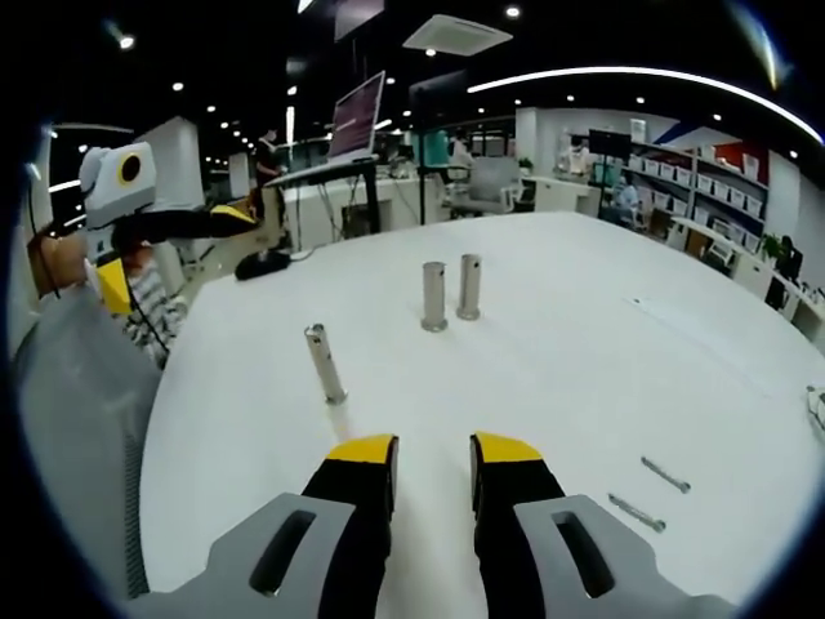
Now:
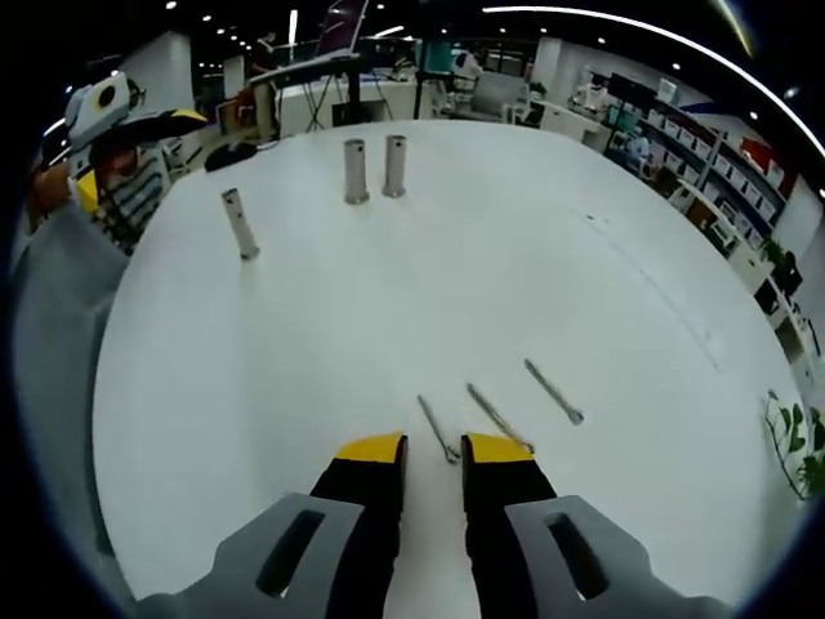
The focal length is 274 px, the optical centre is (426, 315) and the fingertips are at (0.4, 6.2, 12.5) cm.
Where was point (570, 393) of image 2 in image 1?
[668, 467]
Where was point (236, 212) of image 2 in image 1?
[324, 352]
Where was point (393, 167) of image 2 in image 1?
[470, 288]
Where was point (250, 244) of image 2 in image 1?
[337, 388]
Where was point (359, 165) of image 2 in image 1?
[439, 290]
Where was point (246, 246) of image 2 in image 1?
[333, 390]
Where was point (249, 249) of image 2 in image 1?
[336, 393]
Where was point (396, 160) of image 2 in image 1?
[472, 282]
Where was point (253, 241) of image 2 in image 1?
[339, 385]
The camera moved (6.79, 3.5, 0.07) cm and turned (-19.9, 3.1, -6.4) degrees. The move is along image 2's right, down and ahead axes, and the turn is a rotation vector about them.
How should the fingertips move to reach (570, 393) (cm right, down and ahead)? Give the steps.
Same point in image 1: (668, 467)
Lens distortion: too large to triangulate
Estimated depth ≈ 14.6 cm
Right of the camera ≈ 8.8 cm
Down from the camera ≈ 4.8 cm
Offset = (right, down, depth) - fingertips = (8.8, 4.8, 14.6) - (0.4, 6.2, 12.5) = (8.4, -1.4, 2.1) cm
If I closed now, would that point be between the fingertips? no
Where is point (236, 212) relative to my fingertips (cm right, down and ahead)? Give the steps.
Same point in image 1: (324, 352)
Lens distortion: too large to triangulate
Estimated depth ≈ 15.7 cm
Right of the camera ≈ -14.1 cm
Down from the camera ≈ -7.7 cm
Offset = (right, down, depth) - fingertips = (-14.1, -7.7, 15.7) - (0.4, 6.2, 12.5) = (-14.5, -13.9, 3.2) cm
If I closed now, would that point be between the fingertips? no
